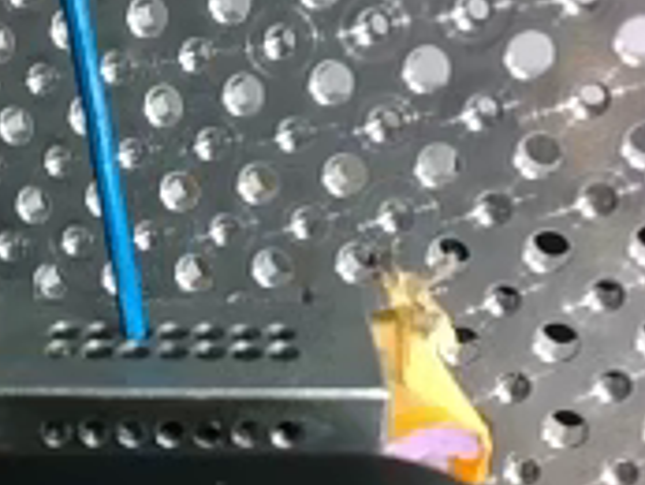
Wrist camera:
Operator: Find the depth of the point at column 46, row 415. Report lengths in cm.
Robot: 10.2 cm or so.
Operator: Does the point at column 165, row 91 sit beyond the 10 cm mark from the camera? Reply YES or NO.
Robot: YES
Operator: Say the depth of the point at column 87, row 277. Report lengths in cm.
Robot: It's roughly 27.5 cm from the lens.
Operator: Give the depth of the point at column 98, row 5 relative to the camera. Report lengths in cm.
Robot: I'd say 25.3 cm.
